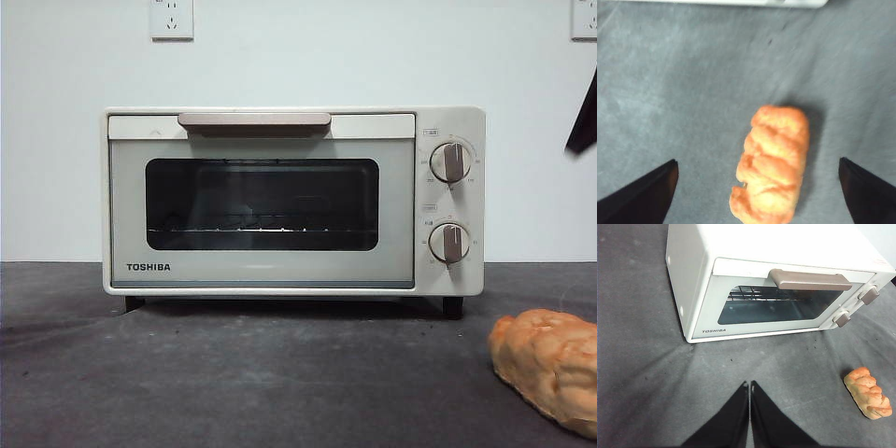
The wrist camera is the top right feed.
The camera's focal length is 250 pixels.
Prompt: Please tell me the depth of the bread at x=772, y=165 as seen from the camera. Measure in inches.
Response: About 8.1 in.

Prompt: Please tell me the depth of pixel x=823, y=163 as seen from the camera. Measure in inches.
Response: About 9.1 in.

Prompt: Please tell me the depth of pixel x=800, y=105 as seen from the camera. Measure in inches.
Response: About 10.0 in.

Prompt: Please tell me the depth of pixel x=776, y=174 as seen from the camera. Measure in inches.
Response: About 8.0 in.

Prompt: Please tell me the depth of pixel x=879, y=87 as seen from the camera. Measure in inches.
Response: About 9.0 in.

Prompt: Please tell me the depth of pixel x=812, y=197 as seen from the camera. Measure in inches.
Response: About 9.0 in.

